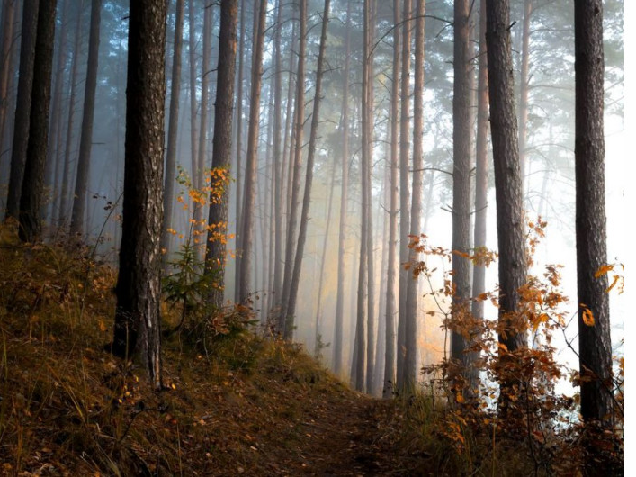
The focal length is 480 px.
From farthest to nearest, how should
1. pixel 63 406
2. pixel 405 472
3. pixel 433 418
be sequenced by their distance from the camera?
1. pixel 433 418
2. pixel 405 472
3. pixel 63 406

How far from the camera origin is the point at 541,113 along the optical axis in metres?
20.8

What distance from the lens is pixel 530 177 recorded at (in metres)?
26.0

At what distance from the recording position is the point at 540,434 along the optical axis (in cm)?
416

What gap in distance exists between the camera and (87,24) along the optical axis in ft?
86.6

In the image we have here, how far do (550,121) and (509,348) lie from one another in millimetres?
17249

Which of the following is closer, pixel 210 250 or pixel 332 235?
pixel 210 250

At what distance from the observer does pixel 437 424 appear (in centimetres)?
465

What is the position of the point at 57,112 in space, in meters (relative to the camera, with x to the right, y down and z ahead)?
(-13.56, -6.52, 24.60)

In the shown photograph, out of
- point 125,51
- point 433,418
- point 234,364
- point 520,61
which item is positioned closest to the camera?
point 433,418

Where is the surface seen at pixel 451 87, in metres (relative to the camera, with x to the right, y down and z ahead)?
(5.73, -6.50, 21.02)

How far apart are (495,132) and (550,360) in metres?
2.99

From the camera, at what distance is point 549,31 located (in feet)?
57.8

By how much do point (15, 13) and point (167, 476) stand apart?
21.9 meters

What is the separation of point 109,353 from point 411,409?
11.7 feet

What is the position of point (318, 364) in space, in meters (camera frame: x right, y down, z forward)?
(0.00, 2.58, 9.93)

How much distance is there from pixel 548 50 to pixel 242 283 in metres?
14.2

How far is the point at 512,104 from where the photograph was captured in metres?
5.96

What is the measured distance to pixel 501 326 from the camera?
5.06 metres

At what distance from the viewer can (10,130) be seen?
2597cm

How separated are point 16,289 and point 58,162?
925 inches

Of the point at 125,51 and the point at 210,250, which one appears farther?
the point at 125,51
